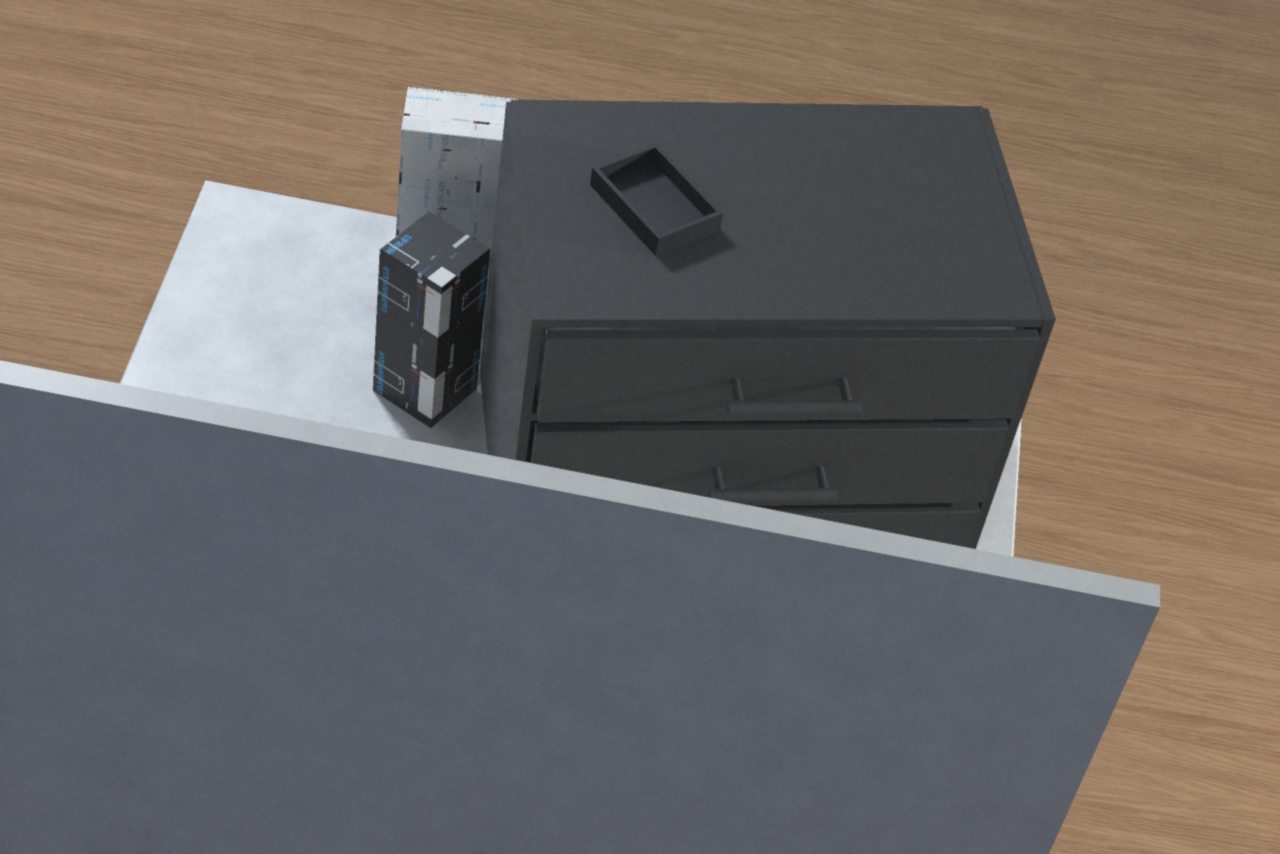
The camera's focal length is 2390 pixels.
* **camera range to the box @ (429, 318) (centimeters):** 221
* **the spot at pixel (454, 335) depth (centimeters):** 225
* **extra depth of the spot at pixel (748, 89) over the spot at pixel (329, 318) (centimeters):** 152
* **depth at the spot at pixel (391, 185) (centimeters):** 366
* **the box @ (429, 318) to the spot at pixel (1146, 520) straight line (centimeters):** 150
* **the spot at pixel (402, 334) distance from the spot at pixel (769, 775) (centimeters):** 63
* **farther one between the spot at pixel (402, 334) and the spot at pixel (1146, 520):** spot at pixel (1146, 520)
